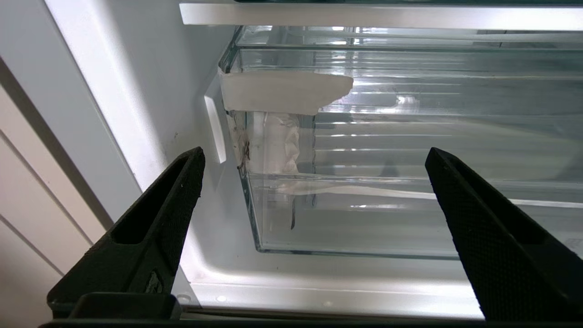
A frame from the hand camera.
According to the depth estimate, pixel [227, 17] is 11.3 centimetres from the camera.
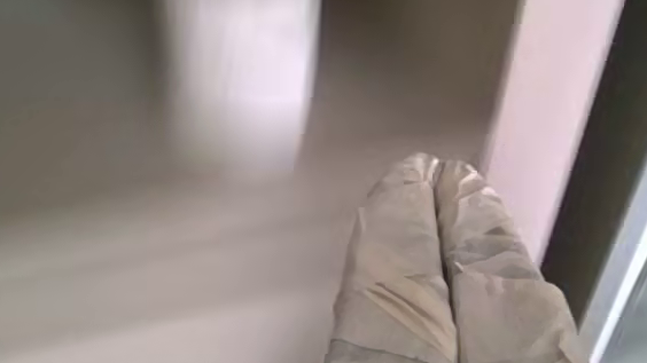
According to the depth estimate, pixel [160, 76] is 42.2 centimetres from the camera.
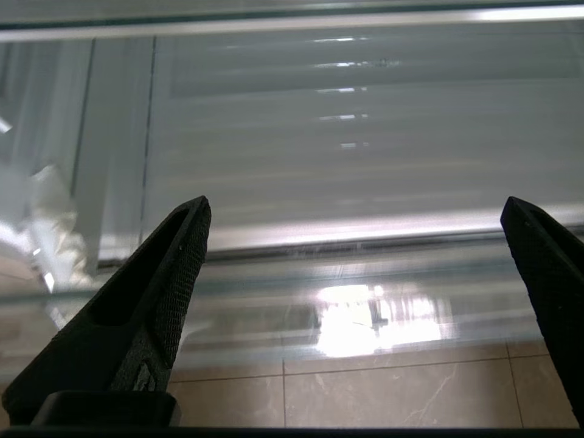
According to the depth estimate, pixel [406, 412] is 98.9 centimetres from the camera.
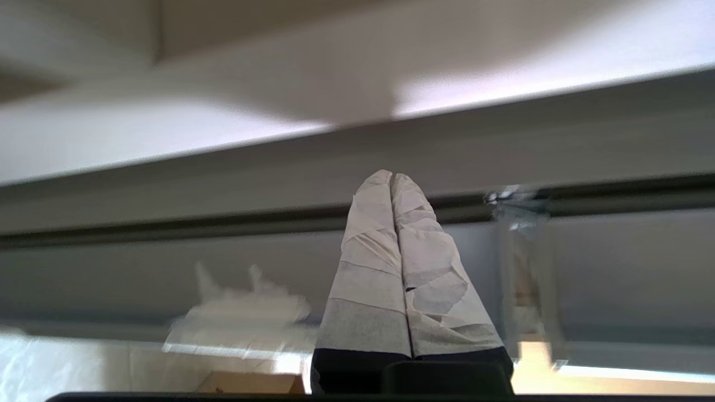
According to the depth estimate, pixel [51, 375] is 100.6 centimetres from the camera.
